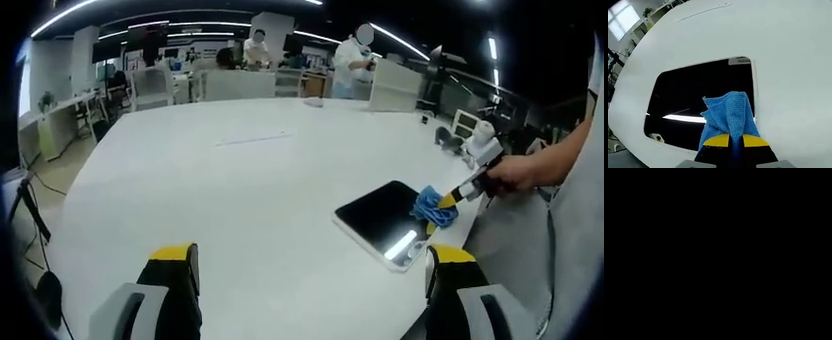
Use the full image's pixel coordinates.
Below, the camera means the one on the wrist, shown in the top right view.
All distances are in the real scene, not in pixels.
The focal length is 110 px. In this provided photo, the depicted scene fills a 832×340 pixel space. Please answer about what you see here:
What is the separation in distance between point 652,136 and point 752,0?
58.2 cm

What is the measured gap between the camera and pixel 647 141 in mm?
171

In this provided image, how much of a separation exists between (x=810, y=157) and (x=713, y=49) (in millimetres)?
265

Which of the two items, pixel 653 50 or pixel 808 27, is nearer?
pixel 808 27

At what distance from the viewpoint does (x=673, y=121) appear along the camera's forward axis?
17.2 centimetres

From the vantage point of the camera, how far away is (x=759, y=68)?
172mm

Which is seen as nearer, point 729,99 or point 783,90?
point 729,99

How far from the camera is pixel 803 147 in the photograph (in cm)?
9.2

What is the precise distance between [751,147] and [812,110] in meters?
0.11

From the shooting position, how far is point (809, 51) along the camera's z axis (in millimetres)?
155

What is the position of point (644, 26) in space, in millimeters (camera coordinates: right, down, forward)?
(-3333, -2461, 3459)

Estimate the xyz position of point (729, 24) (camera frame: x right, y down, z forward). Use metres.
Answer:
(0.024, -0.169, 0.280)

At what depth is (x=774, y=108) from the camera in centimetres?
13.3

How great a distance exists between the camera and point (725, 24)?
0.29 meters

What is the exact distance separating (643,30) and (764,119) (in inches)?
215.50

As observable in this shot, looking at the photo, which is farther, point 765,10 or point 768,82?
point 765,10

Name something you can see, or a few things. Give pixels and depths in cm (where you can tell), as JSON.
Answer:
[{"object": "dark rectangular mirror", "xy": [692, 94]}, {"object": "blue cleaning cloth", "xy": [726, 112], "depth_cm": 11.0}, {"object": "big white table", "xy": [802, 47], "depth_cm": 16.5}]

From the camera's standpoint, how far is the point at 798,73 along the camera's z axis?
5.68 inches
